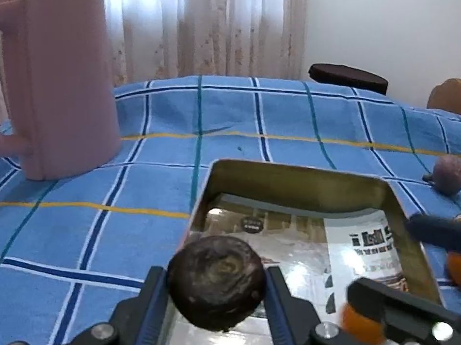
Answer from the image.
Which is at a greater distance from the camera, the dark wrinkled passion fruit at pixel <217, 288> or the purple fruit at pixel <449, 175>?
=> purple fruit
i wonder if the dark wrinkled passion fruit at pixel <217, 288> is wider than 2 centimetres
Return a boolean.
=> true
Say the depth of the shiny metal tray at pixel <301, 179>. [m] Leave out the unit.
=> 0.232
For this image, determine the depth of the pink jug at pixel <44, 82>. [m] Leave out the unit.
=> 0.242
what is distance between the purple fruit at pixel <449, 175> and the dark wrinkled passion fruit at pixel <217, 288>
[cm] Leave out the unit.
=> 32.3
